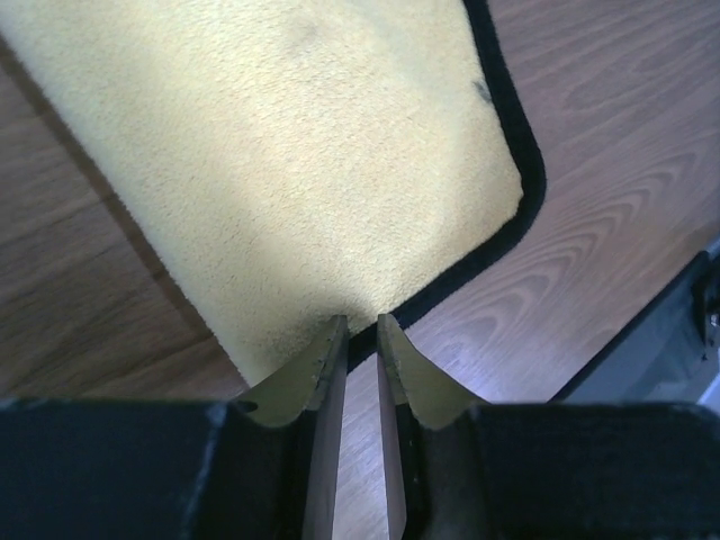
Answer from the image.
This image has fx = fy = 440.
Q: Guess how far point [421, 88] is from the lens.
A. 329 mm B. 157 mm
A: B
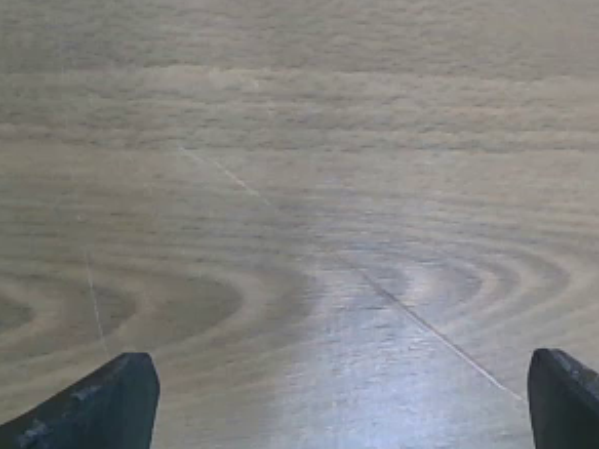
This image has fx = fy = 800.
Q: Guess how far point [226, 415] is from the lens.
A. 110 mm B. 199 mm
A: B
